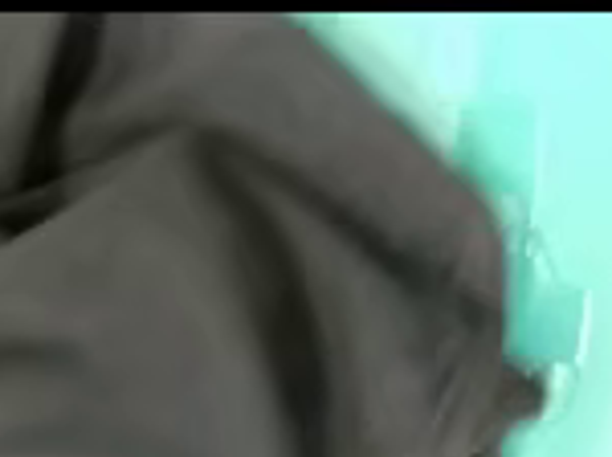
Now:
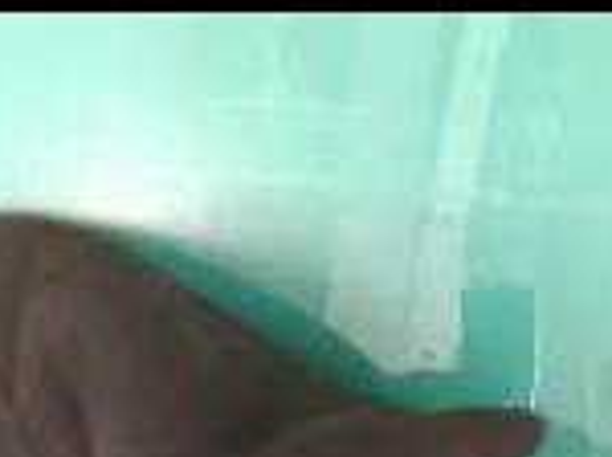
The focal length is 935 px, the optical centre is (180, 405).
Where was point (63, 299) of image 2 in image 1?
out of view
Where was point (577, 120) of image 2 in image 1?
out of view
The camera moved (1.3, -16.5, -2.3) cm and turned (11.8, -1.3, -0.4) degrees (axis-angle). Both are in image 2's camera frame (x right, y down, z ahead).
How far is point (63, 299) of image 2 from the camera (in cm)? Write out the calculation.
Match in image 1: out of view, so can't triangulate
Depth by eye ≈ 27.3 cm
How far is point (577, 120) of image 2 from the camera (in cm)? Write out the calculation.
Match in image 1: out of view, so can't triangulate
Depth by eye ≈ 25.2 cm
